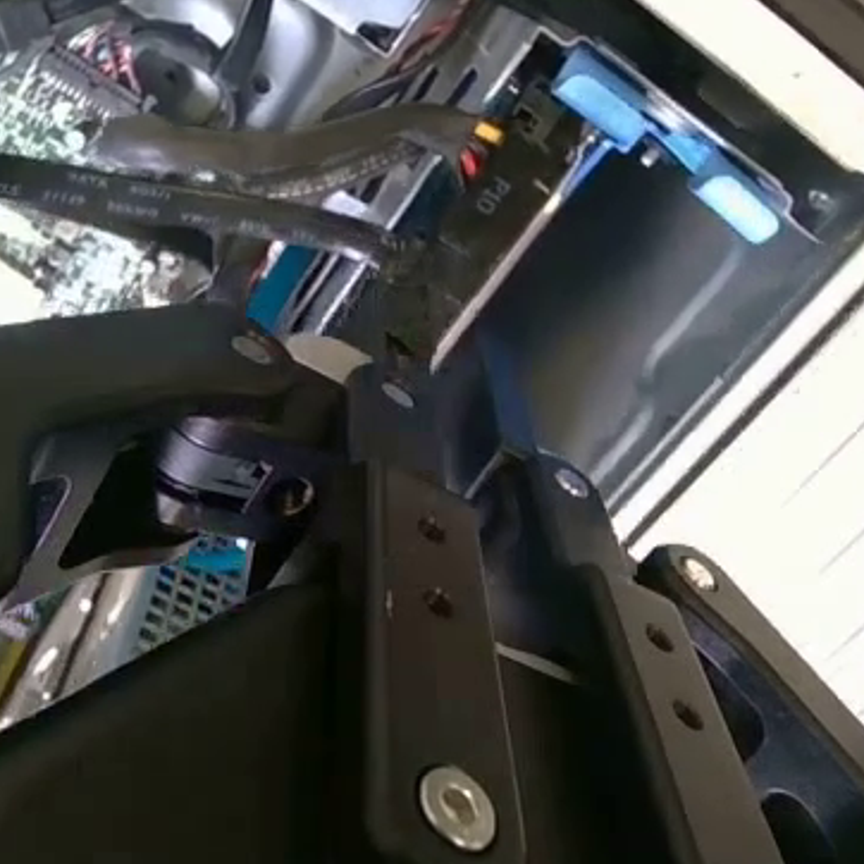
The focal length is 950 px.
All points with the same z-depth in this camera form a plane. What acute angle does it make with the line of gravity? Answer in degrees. 60
